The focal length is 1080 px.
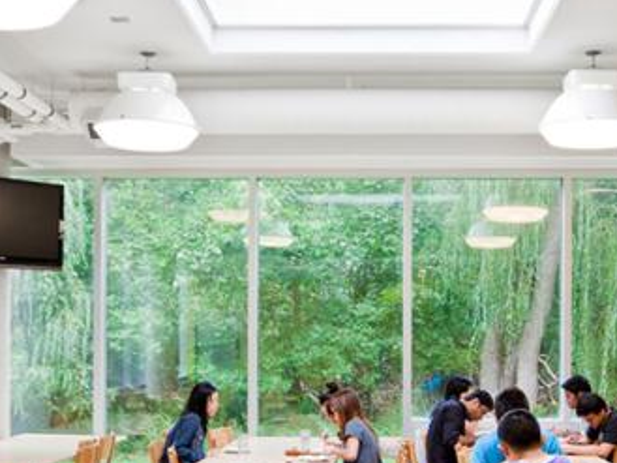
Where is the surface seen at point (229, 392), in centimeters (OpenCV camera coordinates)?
(-79, 162, 1086)

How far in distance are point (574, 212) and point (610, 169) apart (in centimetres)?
56

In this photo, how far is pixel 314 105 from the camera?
9071 mm

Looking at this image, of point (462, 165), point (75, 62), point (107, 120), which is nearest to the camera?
point (107, 120)

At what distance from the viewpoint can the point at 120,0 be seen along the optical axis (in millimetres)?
7087

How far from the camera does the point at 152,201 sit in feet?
36.5

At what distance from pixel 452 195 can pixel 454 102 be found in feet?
6.74

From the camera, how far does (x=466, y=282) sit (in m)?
10.8

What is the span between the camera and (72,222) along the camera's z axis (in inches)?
437

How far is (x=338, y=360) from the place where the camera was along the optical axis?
1084 centimetres

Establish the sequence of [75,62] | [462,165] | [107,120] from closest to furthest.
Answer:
[107,120] → [75,62] → [462,165]

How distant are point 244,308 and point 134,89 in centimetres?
364

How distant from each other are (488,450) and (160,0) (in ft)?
11.5

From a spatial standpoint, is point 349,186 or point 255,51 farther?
point 349,186

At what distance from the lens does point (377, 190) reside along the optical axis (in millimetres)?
10922

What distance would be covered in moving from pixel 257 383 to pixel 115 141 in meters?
3.85

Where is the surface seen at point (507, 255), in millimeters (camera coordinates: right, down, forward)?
(1993, 244, 10772)

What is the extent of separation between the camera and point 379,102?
29.4 ft

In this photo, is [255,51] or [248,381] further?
[248,381]

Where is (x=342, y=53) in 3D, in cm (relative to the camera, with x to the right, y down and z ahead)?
(26, -136, 833)

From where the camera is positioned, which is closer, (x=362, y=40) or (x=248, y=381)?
(x=362, y=40)

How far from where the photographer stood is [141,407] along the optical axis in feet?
35.9

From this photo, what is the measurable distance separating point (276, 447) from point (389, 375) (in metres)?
1.92
